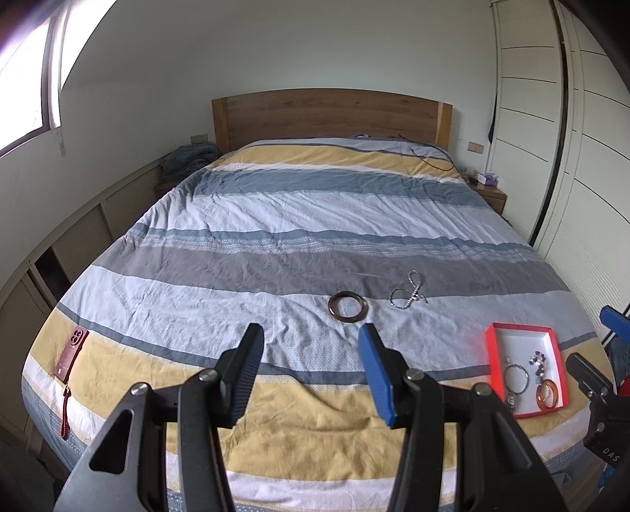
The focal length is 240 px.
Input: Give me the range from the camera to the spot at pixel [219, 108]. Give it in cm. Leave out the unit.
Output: 145.9
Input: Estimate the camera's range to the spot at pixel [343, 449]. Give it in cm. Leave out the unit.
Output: 26.2
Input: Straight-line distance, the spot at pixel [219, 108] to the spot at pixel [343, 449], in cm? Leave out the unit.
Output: 202.2
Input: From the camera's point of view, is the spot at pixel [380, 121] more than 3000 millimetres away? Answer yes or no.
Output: no
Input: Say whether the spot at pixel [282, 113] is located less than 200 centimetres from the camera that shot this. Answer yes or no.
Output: yes
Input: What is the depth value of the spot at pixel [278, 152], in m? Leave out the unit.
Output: 1.331
